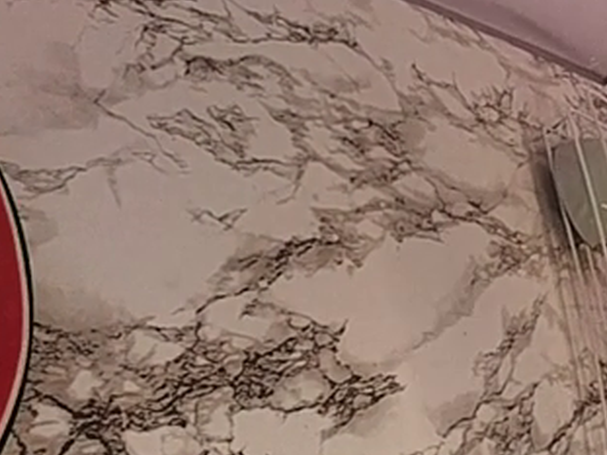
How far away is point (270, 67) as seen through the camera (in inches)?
16.57

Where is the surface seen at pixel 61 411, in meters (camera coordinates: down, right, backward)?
(0.082, -0.107, -0.272)

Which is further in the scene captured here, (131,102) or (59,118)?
(131,102)

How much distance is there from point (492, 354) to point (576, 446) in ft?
0.424

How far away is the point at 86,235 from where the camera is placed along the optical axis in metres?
0.308

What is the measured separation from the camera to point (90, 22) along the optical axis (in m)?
0.345

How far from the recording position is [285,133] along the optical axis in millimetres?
410

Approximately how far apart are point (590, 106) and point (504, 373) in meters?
0.414

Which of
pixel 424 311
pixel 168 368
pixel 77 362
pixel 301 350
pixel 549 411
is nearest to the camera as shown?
pixel 77 362

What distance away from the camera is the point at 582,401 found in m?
0.523

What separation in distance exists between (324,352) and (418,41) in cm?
29.7

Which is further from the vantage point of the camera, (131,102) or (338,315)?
(338,315)

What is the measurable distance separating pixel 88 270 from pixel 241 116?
141mm

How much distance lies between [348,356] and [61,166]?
0.194 meters

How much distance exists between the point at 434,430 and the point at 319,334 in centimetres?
10.6

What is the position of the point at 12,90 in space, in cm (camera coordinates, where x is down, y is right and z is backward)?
(-6.6, -14.6, -30.4)

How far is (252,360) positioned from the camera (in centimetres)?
34.2

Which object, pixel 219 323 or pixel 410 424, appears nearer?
pixel 219 323

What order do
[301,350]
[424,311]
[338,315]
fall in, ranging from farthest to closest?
[424,311], [338,315], [301,350]

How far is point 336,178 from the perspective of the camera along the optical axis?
426 mm

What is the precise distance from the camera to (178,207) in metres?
0.346

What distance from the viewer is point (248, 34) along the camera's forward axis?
41.8cm

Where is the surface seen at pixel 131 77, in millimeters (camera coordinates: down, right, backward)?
(-82, -96, -351)
